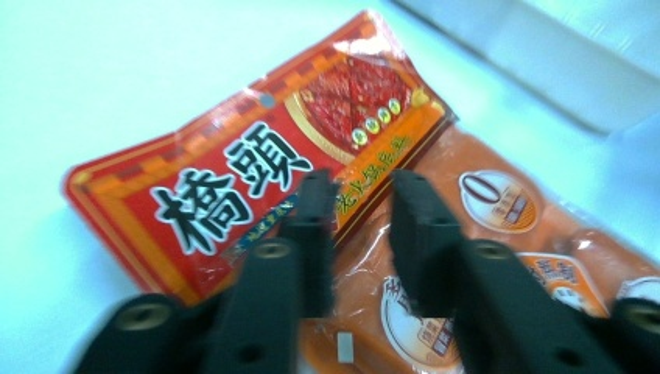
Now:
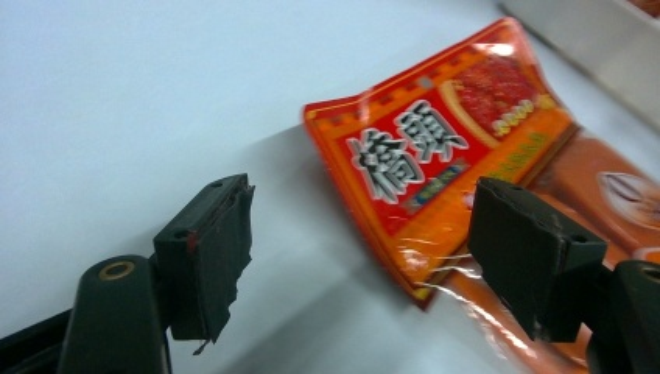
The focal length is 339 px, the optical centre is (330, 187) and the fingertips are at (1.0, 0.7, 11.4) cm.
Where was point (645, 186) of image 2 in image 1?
[508, 182]
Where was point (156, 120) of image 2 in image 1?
out of view
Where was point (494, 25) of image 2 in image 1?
[354, 21]
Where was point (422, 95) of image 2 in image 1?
[260, 117]
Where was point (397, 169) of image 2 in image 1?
[220, 211]
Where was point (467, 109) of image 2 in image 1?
[317, 124]
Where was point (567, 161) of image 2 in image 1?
[428, 165]
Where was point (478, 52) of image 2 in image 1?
[335, 54]
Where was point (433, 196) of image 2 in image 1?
[262, 236]
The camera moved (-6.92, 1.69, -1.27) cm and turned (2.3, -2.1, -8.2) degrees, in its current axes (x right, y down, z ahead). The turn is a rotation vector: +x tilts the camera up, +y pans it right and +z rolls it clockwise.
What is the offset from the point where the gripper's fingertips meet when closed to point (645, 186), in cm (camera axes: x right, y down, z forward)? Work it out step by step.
In image 1: (508, 182)
Lens distortion: small
With the camera's turn undone = (508, 182) rotated by (-2.3, 2.1, 8.2) degrees = (522, 223)
Disparity in x = 522 - 645 = -123 px
Pixels from centre = 522 - 330 = 192 px
Depth = (focal length × move right - pixels from centre × move ahead) / disparity = (339 × (-6.92) - 192 × (-1.27)) / (-123) = (-2345.88 - (-243.84)) / (-123) = -2102.04 / (-123) = 17.1 cm
Right of the camera = (x - centre x) × depth / focal length = (645 - 330) × 17.1 / 339 = 15.9 cm
Down from the camera = (y - centre y) × depth / focal length = (186 - 187) × 17.1 / 339 = -0.1 cm
Offset = (right, down, depth) - fingertips = (15.9, -0.1, 17.1) - (1.0, 0.7, 11.4) = (14.9, -0.8, 5.7) cm
Between the fingers? no
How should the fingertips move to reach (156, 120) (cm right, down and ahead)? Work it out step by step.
In image 1: out of view, so can't triangulate
Depth by eye ≈ 14.4 cm
Right of the camera = (x - centre x) × depth / focal length = (156 - 330) × 14.4 / 339 = -7.4 cm
Down from the camera = (y - centre y) × depth / focal length = (120 - 187) × 14.4 / 339 = -2.8 cm
Offset = (right, down, depth) - fingertips = (-7.4, -2.8, 14.4) - (1.0, 0.7, 11.4) = (-8.4, -3.5, 3.0) cm
Between the fingers? no
